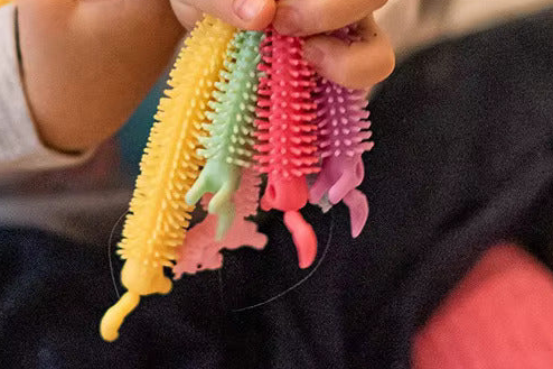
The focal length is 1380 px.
the yellow stretchy string at pixel (x=168, y=172) camera depth (centimetres):
44.9
the yellow stretchy string at pixel (x=168, y=172) width (real) (centimetres):
1.8
